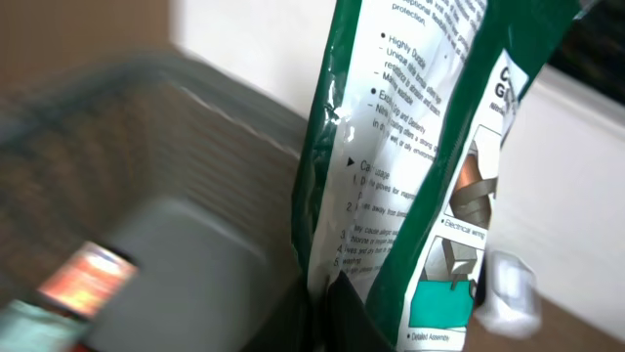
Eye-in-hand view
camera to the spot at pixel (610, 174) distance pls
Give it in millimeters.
~438 millimeters
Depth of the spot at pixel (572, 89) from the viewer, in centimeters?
~38.9 centimeters
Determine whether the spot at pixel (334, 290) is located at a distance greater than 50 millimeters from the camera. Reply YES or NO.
YES
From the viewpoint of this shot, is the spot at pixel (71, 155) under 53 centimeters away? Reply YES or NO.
YES
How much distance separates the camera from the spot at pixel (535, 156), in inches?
~17.9 inches
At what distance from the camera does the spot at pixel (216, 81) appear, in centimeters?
~35.1 centimeters
